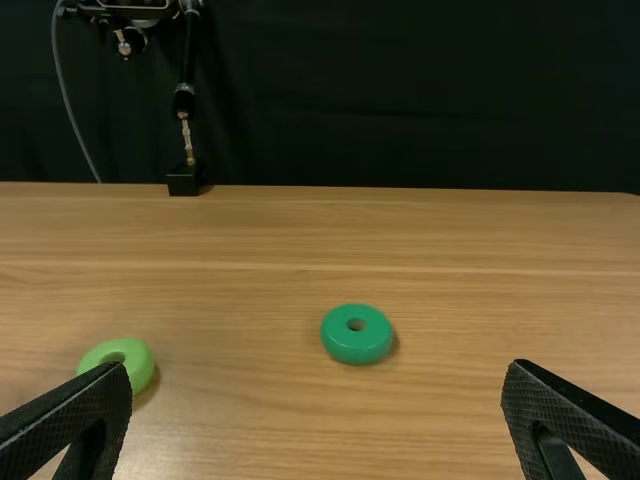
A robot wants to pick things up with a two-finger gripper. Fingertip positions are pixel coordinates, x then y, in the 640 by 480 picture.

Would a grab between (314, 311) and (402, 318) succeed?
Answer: No

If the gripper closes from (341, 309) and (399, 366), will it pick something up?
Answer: Yes

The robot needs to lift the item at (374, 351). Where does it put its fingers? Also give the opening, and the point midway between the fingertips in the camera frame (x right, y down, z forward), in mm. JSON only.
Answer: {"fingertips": [[309, 335], [404, 344]], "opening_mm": 78, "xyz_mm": [35, 82, 322]}

